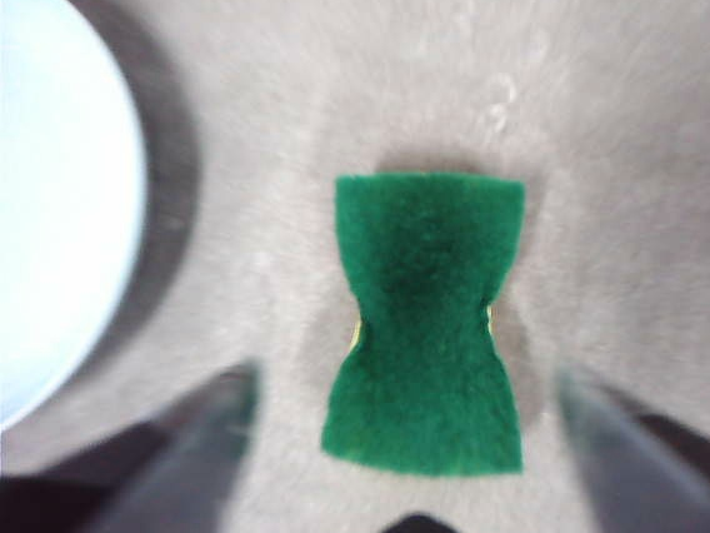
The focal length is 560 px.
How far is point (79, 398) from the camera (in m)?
0.226
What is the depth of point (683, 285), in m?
0.216
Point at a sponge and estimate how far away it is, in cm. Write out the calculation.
Position in the image: (420, 403)
Endpoints: (422, 473), (423, 173)
Span in pixels = √((423 - 422)² + (473 - 173)²) = 300 px
True span ≈ 9.8 cm
Distance from the camera = focal length × true span / span in pixels = 560 × 9.8 / 300 = 18.3 cm
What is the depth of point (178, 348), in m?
0.225
